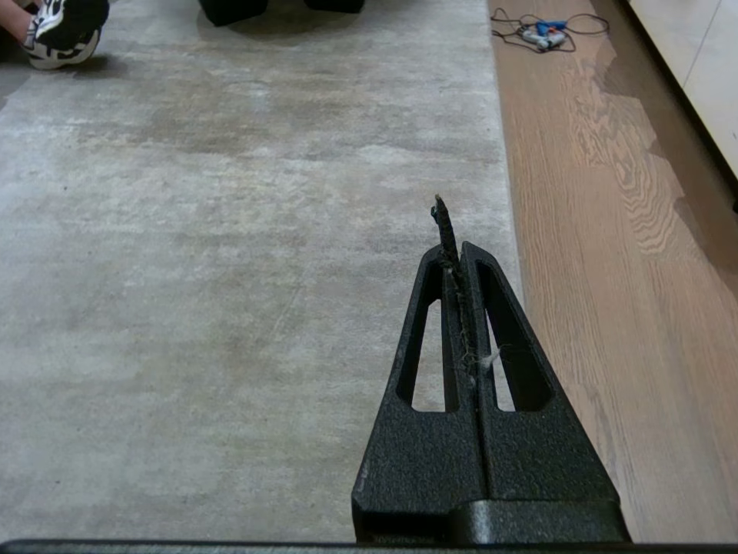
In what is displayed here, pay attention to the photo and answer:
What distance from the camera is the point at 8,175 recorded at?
1313mm

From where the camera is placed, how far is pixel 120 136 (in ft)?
4.603

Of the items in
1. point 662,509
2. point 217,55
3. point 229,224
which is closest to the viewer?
point 662,509

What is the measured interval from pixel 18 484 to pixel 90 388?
0.543ft

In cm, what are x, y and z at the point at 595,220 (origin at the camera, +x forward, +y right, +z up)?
(109.5, 51.6, 12.9)

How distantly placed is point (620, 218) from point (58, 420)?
1168 mm

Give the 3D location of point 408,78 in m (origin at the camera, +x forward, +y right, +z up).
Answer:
(1.542, 0.125, 0.609)

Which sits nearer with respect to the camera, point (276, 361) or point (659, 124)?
point (276, 361)

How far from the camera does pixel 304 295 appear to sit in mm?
1000

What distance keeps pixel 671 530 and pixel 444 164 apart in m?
0.902

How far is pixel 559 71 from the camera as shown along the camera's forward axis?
5.057 ft

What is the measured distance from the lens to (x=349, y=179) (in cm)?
122.8

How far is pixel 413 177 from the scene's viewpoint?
1.224m

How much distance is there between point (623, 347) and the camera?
87.4 centimetres

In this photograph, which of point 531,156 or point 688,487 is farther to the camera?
point 531,156

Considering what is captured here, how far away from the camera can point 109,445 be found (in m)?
0.832

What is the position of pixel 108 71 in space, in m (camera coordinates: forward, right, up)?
(1.647, -0.812, 0.642)

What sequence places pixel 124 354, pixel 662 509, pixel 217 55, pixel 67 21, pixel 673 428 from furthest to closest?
1. pixel 217 55
2. pixel 67 21
3. pixel 124 354
4. pixel 673 428
5. pixel 662 509

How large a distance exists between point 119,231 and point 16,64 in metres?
0.986

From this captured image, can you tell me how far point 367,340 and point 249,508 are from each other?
333 mm

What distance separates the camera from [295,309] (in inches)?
38.54

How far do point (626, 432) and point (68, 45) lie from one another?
5.955ft

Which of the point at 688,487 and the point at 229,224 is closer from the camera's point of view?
the point at 688,487
